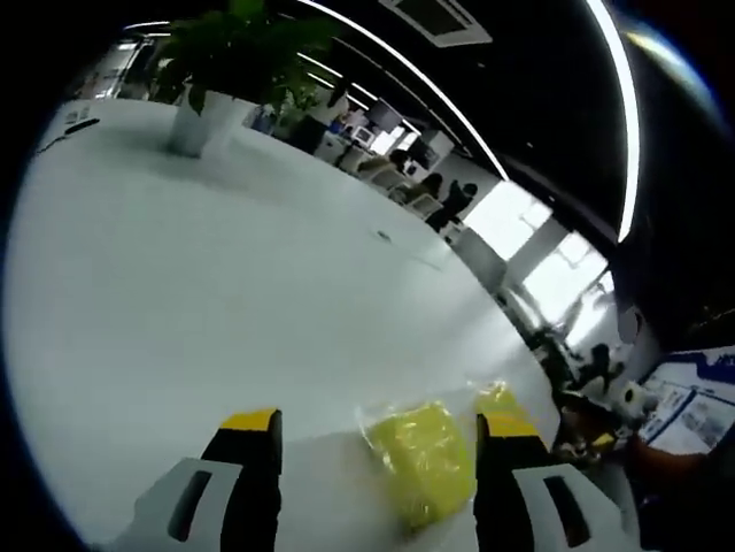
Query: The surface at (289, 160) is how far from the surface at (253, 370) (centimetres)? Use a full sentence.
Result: A straight line from the surface at (253, 370) to the surface at (289, 160) would be 65.3 cm long.
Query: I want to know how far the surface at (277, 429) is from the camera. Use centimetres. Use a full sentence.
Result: From the look of it, the surface at (277, 429) is 9.3 cm from the camera.
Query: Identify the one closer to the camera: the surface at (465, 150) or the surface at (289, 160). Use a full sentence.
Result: Weighing the surface at (465, 150) against the surface at (289, 160) for camera distance, the nearer is the surface at (289, 160).
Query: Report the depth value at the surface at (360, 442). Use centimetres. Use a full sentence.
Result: The surface at (360, 442) lies at roughly 16.1 cm from the camera.
